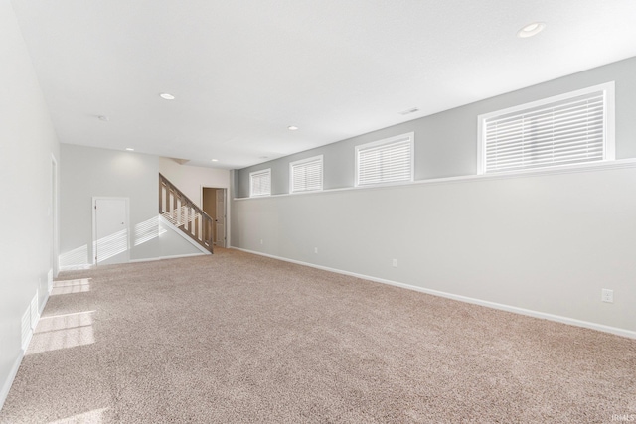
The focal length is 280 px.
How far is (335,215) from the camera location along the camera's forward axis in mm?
5922

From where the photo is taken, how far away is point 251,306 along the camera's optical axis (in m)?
3.67

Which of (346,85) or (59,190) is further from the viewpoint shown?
(59,190)

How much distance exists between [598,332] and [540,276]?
69cm

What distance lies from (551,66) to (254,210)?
23.9 ft

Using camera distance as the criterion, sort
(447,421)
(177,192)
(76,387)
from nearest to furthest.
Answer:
(447,421) < (76,387) < (177,192)

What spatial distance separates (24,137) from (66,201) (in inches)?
182

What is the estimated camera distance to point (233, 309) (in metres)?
3.56

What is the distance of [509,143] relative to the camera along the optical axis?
364 centimetres

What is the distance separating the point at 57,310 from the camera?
352cm

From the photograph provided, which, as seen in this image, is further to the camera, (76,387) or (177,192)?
(177,192)

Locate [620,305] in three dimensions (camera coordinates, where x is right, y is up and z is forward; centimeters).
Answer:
(306, -95, 281)

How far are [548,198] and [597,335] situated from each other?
1480mm

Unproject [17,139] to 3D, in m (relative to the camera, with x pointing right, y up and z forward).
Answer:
(-2.41, 0.58, 2.22)

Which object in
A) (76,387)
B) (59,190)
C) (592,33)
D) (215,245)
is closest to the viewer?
(76,387)

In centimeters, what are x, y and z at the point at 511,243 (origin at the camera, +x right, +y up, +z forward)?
(245, -40, 351)

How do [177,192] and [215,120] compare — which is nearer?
[215,120]

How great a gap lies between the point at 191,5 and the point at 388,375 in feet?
10.2

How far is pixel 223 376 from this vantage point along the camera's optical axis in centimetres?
206

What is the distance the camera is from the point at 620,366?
2.24 m

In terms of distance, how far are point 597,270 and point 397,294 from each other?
2282mm

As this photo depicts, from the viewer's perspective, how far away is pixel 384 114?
4.38m

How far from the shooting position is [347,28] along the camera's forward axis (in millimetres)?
2324
